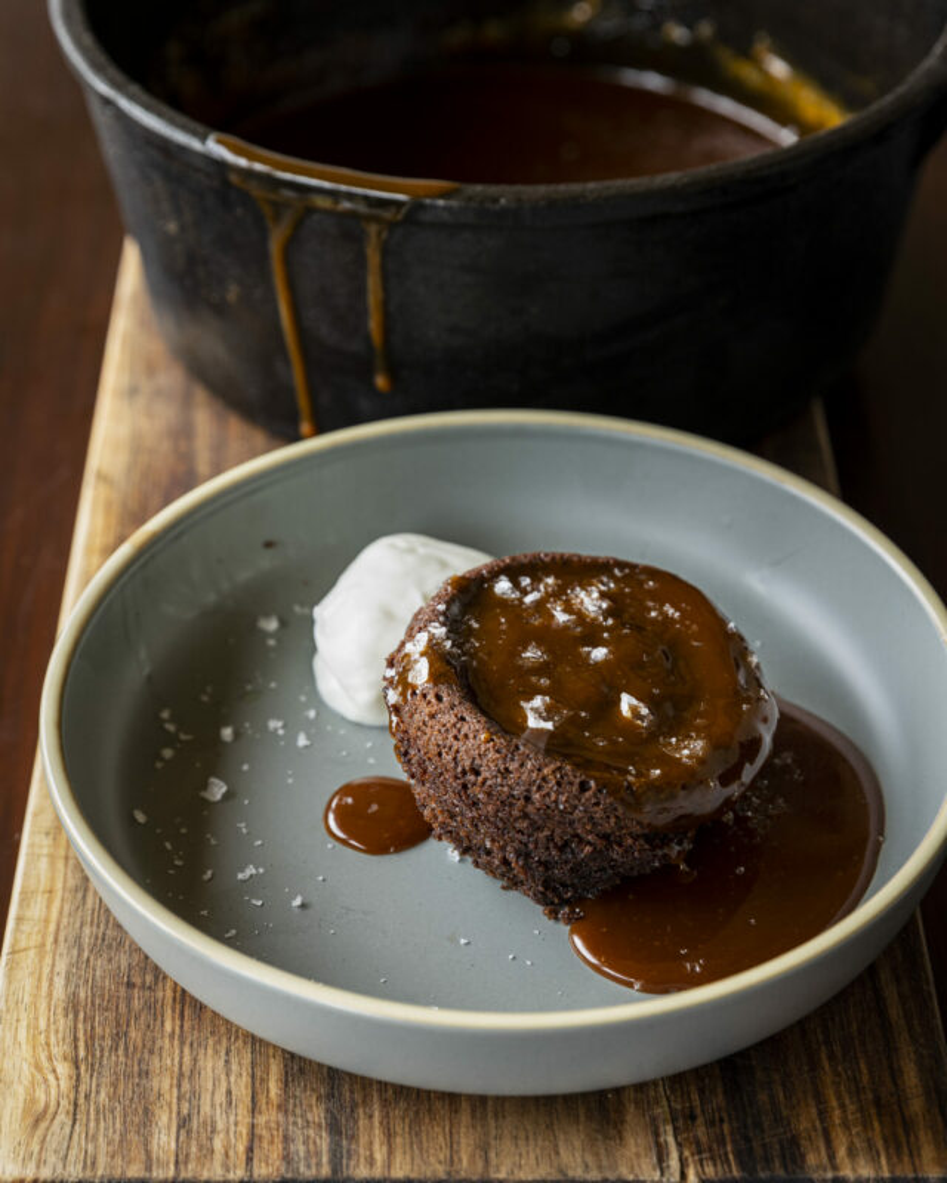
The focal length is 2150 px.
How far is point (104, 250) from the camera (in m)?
0.599
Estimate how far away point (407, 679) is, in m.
0.394
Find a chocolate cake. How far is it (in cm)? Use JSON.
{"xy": [574, 719], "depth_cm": 38.0}
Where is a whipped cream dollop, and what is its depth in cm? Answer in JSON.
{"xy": [378, 617], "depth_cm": 42.6}
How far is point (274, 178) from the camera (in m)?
0.432
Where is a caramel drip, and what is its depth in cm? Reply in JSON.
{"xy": [289, 222], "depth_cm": 44.2}
